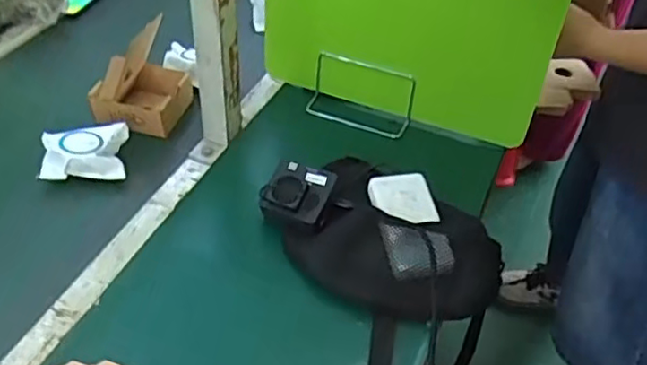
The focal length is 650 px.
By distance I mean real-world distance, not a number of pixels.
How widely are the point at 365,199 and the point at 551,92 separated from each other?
403 millimetres

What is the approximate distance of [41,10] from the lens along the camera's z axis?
116.7 centimetres

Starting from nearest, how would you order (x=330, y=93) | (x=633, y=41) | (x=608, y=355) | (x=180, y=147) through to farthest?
(x=633, y=41)
(x=180, y=147)
(x=330, y=93)
(x=608, y=355)

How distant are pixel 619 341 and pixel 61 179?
0.92 metres

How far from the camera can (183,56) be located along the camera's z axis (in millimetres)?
1026

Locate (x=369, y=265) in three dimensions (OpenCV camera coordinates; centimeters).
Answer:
(5.1, 9.1, 72.1)

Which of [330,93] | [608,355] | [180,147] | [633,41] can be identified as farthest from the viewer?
[608,355]

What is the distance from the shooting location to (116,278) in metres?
0.73

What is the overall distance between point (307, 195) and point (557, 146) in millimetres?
1146

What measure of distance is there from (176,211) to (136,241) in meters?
0.07

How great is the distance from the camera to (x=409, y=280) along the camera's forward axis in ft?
2.38

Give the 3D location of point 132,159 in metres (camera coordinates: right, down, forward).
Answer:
(-0.262, -0.032, 0.887)

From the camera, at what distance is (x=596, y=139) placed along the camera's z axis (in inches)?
47.61

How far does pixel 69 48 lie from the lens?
116.5 cm

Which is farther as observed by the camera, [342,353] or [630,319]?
[630,319]

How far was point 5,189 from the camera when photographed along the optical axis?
91.0cm

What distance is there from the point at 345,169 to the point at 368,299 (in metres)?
0.20

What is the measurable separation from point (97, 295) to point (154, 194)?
6.79 inches

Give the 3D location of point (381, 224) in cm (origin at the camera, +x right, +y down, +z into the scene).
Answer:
(6.7, 4.9, 75.4)

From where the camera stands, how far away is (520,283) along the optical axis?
1627 mm

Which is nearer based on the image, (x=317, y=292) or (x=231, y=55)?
(x=317, y=292)

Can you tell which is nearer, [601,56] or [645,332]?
[601,56]

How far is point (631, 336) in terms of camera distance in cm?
108.1
